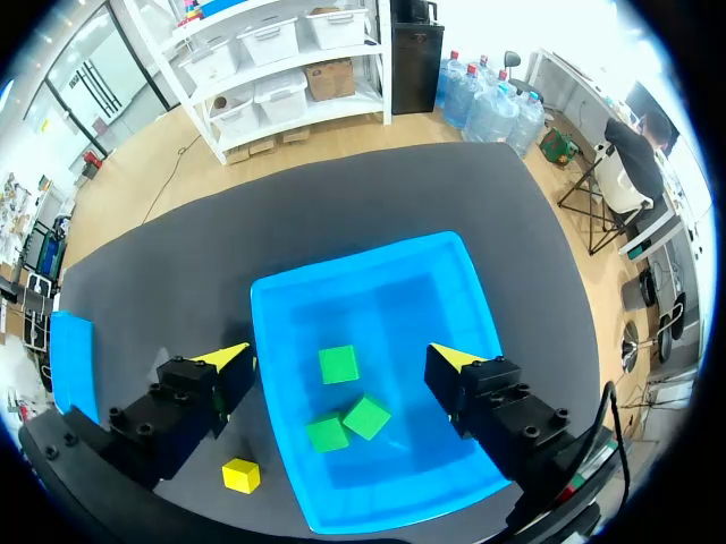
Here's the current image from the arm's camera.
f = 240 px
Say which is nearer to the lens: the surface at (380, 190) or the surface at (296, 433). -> It looks like the surface at (296, 433) is nearer.
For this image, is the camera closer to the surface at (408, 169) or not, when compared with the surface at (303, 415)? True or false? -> False
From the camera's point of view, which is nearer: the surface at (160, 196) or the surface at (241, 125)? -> It's the surface at (241, 125).
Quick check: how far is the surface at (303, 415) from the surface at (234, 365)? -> 5.3 inches or so.
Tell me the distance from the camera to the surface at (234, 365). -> 3.3 inches or so.
